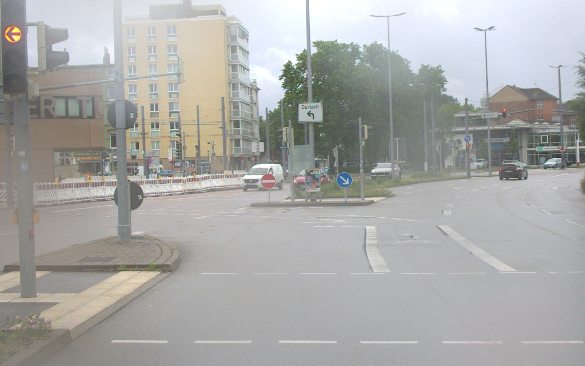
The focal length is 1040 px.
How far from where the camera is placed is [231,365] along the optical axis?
8118 millimetres

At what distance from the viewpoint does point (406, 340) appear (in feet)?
30.4

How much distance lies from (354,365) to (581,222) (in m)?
20.1

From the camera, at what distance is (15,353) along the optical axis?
8.01m

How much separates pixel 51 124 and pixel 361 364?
56684 mm

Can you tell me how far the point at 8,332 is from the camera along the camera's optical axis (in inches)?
350

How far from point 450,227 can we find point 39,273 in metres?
13.0

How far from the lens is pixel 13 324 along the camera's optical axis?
396 inches

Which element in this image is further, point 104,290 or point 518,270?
point 518,270

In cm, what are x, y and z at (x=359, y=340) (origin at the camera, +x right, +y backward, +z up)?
(61, -927, -142)

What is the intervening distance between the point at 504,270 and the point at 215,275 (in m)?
4.21

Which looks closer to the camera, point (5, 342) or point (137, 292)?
point (5, 342)

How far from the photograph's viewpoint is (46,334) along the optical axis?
864 cm

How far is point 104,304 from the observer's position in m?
11.6

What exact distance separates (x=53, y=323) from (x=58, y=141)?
5408cm

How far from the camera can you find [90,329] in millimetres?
9847

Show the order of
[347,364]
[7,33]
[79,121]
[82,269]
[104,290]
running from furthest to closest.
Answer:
[79,121], [82,269], [104,290], [7,33], [347,364]

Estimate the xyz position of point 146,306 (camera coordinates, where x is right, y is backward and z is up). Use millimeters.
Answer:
(-1603, -11607, -1406)

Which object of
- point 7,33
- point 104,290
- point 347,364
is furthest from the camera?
point 104,290

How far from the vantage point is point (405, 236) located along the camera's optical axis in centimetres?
2271

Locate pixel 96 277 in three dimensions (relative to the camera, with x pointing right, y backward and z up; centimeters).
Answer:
(-270, -1455, -136)

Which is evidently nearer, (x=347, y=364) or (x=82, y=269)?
(x=347, y=364)

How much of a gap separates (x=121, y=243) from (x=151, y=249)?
1814 mm
